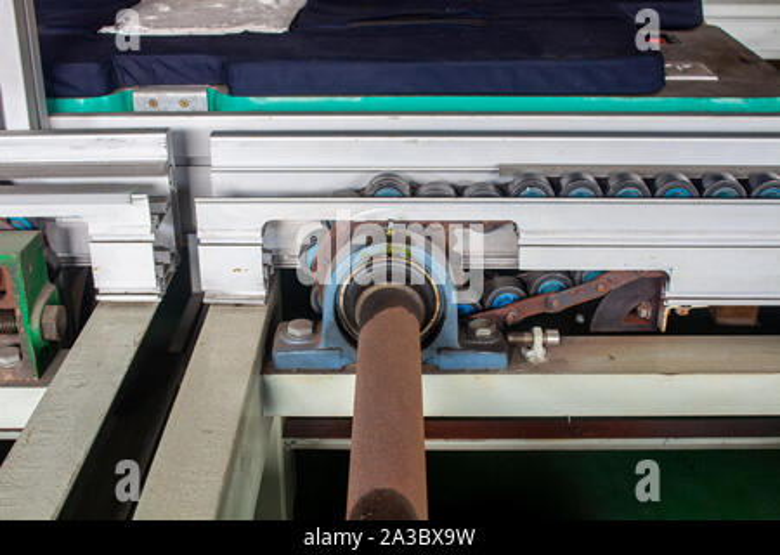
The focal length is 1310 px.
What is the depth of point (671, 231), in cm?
118.7
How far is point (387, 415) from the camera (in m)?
0.92
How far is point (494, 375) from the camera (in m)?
1.18
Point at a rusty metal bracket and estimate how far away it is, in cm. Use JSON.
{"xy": [565, 297], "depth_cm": 123.1}
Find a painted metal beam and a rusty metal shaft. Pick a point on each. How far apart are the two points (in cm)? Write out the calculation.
Painted metal beam: pixel (214, 427), depth ≈ 104.4 cm
Rusty metal shaft: pixel (389, 420), depth ≈ 91.5 cm
Offset across the image ≈ 14.1 cm
Depth offset = 104.4 - 91.5 = 12.9 cm
Straight-line distance = sqrt(offset across the image^2 + depth offset^2) = sqrt(14.1^2 + 12.9^2) = 19.1 cm
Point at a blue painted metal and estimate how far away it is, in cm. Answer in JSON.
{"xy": [347, 351], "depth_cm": 117.8}
